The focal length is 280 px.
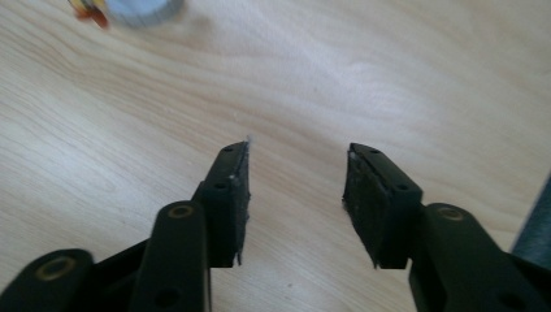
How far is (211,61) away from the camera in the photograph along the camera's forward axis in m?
0.186

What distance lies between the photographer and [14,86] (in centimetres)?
17.4

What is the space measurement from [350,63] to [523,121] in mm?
145

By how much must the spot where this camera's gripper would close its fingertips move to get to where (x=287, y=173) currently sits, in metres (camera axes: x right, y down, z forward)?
(0.000, 0.006, 0.083)

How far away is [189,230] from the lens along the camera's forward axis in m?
0.064

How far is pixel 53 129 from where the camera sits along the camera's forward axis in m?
0.177

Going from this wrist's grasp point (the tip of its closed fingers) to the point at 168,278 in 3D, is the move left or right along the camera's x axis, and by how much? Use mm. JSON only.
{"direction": "left", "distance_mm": 28}

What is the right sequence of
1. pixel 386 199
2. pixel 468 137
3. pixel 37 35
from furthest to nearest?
pixel 468 137
pixel 37 35
pixel 386 199

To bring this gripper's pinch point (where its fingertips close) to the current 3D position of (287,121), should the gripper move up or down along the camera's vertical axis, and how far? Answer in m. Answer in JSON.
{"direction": "up", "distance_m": 0.030}

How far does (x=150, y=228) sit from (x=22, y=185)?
0.082 metres

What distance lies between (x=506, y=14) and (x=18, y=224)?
14.45 inches

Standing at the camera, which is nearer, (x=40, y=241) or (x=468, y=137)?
(x=40, y=241)

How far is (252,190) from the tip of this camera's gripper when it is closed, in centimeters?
8.6

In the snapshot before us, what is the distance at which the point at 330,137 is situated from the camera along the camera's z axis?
19.8 centimetres

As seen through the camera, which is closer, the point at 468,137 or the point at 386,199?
the point at 386,199

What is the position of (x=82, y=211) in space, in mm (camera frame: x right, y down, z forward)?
(-124, 36, 181)

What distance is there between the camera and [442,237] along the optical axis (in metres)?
0.062

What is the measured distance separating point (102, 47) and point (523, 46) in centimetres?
30.0

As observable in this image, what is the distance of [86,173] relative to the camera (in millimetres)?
180

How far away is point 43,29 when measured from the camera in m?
0.174

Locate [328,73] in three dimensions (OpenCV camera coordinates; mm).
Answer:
(37, -57, 196)

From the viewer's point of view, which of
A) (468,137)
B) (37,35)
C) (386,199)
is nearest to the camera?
(386,199)

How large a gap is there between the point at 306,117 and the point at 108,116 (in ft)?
0.424

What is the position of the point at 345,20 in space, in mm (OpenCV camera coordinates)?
(49, -94, 195)

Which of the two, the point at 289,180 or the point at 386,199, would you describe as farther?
the point at 289,180

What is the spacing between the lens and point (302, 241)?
7.79 inches

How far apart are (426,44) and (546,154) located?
0.131 m
